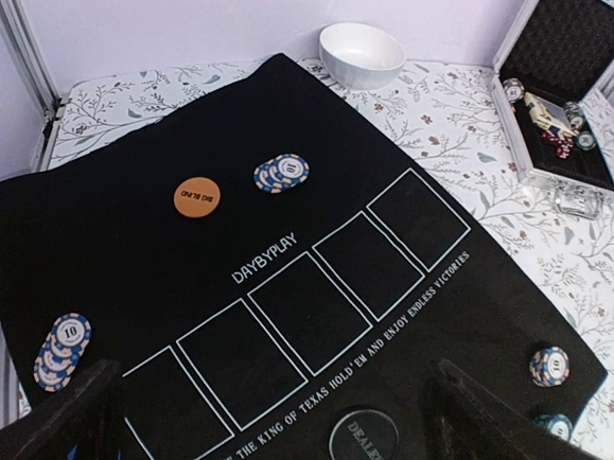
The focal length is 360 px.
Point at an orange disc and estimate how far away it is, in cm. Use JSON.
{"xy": [197, 195], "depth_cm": 36.9}
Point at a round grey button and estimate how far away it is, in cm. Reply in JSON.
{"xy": [365, 434], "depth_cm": 24.9}
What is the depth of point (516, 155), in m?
0.42
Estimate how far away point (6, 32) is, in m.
0.35
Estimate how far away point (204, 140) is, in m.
0.41
